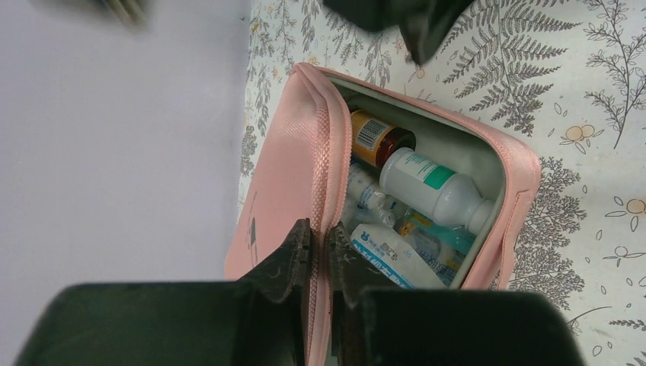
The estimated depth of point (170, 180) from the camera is 18.3 inches.
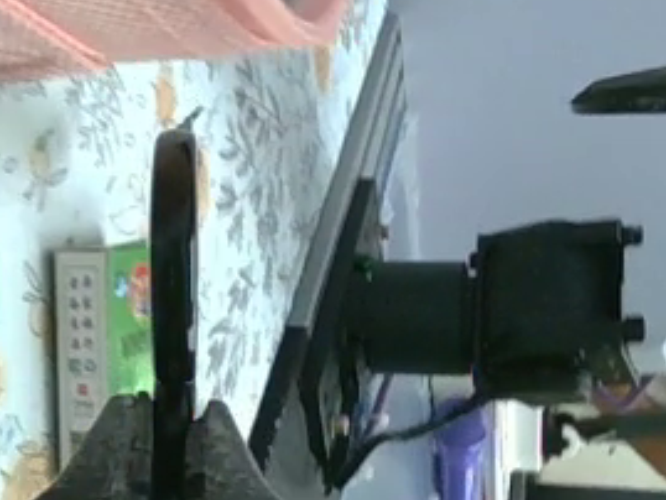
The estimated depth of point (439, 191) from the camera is 36.1 inches.
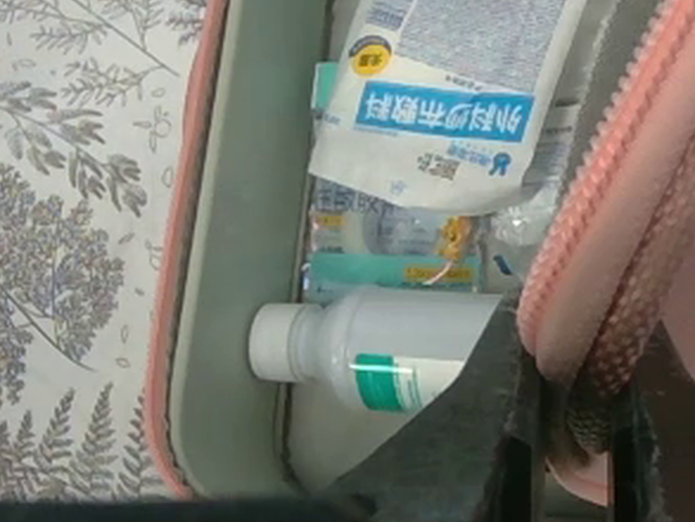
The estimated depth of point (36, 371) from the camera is 18.9 inches.
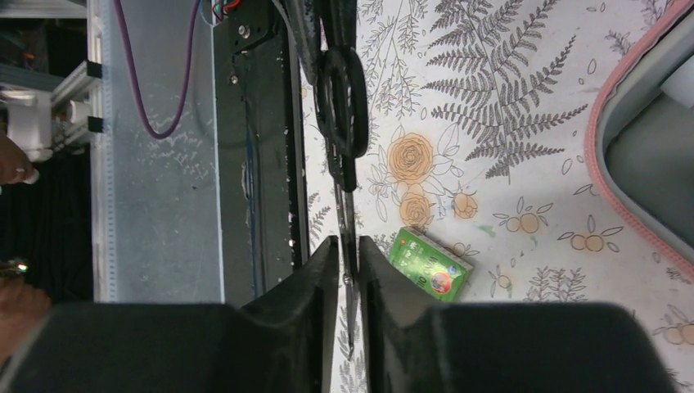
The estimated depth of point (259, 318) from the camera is 2.7 inches.
